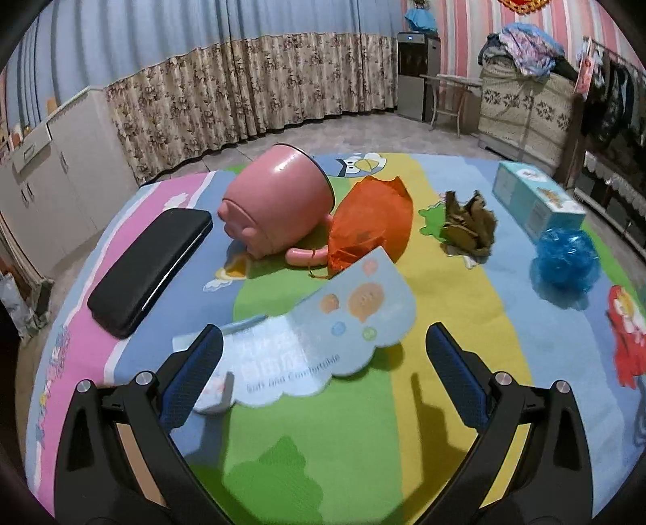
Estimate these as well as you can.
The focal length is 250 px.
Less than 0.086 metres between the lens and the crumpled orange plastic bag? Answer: No.
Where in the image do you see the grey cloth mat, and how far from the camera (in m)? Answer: I can't answer that: there isn't a grey cloth mat in the photo.
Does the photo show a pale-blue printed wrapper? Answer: Yes.
